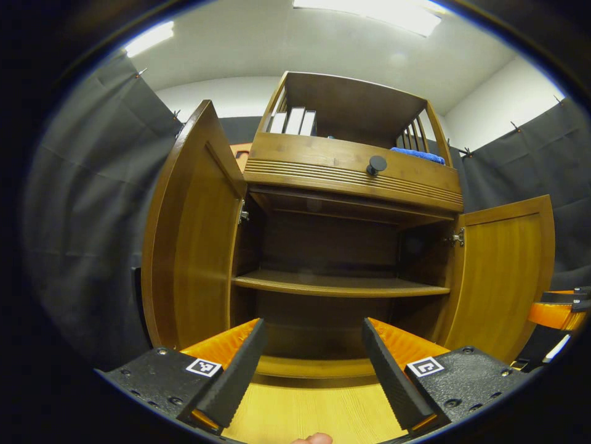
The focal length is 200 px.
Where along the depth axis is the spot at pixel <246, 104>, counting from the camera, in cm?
152.0 centimeters
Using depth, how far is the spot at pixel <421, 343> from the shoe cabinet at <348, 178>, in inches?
14.7 inches
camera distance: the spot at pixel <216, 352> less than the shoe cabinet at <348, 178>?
yes
